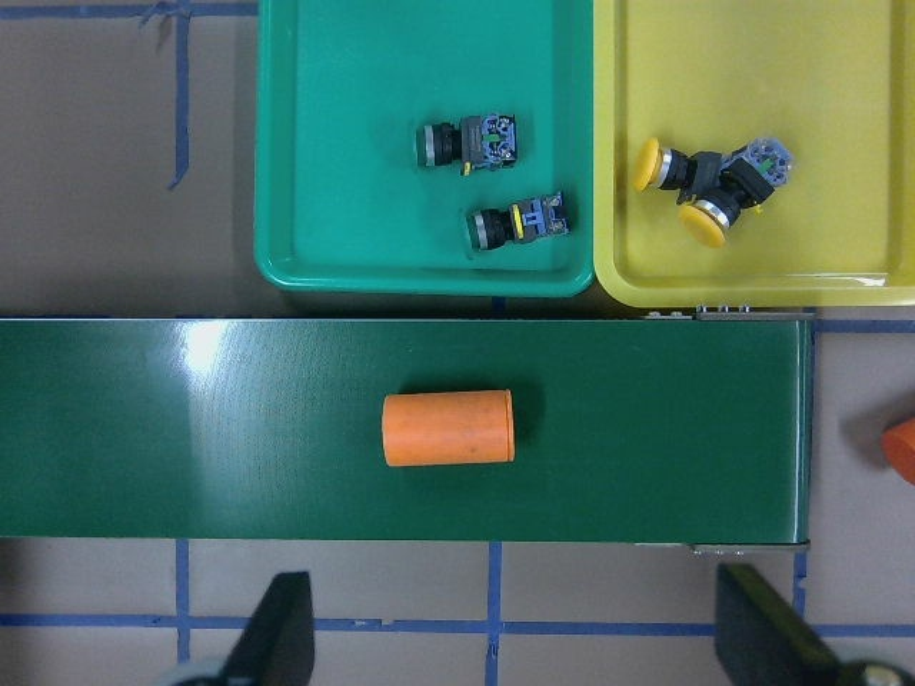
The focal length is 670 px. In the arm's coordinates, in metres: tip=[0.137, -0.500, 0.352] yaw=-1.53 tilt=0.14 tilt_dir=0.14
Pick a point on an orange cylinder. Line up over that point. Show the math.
Orange cylinder: pixel (465, 428)
Spot straight below the gripper: (487, 445)
Gap right in the picture ≈ -0.015 m
Gap up in the picture ≈ 0.011 m
Picture right, in the arm's axes = (cos(yaw), sin(yaw)) = (cos(-1.53), sin(-1.53)) = (0.041, -0.999)
Picture up, in the arm's axes = (-sin(yaw), cos(yaw)) = (0.999, 0.041)
Move = gap right * picture right + gap up * picture up = -0.015 * (0.041, -0.999) + 0.011 * (0.999, 0.041) = (0.010, 0.015) m
New position = tip + move = (0.137, -0.500) + (0.010, 0.015) = (0.147, -0.485) m
Length of the move = sqrt(0.010^2 + 0.015^2) = 0.018 m
Lined up before moving (within 0.02 m)? 0.018 < 0.02, so yes
